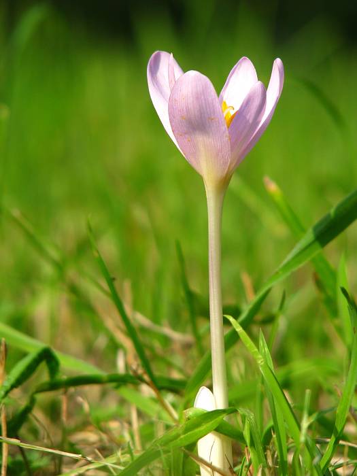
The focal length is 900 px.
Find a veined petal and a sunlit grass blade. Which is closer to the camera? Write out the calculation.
Veined petal: at (200, 125), depth ≈ 33.6 cm
Sunlit grass blade: at (122, 309), depth ≈ 40.8 cm
Comparison: 33.6 < 40.8
Answer: veined petal
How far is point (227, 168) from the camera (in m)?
0.35
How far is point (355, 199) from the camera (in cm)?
39.8
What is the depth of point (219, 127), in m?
0.34
